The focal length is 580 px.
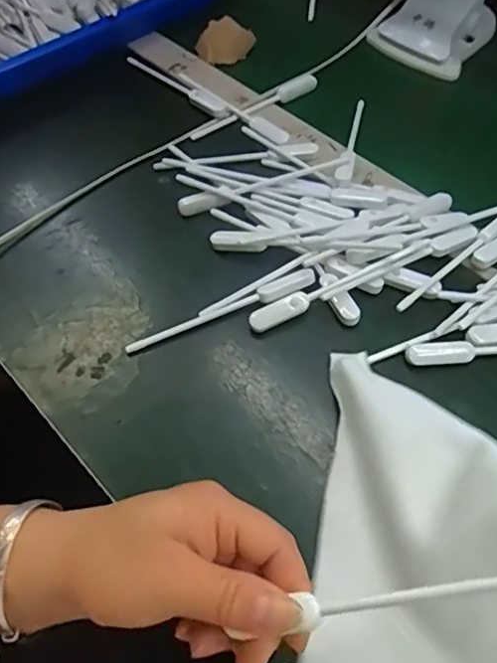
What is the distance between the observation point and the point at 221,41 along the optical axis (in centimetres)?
58.3

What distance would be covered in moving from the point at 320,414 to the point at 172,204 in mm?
216

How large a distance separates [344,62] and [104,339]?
38.0 cm

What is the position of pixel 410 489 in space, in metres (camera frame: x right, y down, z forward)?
(0.088, 0.086, 0.316)

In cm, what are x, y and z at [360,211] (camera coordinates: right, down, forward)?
(8.8, -9.4, 45.0)

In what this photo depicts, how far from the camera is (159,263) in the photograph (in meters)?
0.445

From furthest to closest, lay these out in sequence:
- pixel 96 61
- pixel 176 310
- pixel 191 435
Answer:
pixel 96 61 > pixel 176 310 > pixel 191 435

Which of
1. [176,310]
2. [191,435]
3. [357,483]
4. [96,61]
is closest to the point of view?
[357,483]

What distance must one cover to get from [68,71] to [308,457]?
47.0 centimetres

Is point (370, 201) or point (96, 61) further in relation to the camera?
point (96, 61)

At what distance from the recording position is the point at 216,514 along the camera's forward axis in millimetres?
256

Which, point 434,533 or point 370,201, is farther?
point 370,201

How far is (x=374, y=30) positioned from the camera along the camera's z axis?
23.42 inches

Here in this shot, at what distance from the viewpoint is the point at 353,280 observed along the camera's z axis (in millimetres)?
405

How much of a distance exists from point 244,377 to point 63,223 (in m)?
0.209

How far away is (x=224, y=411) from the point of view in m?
0.374

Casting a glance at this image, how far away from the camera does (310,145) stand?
0.506m

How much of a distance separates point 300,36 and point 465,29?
0.178m

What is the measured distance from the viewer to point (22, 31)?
574 millimetres

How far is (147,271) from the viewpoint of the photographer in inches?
17.38

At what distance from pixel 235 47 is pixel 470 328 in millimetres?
384

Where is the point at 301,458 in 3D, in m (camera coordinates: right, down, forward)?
(0.032, 0.077, 0.352)

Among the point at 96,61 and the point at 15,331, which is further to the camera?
the point at 96,61
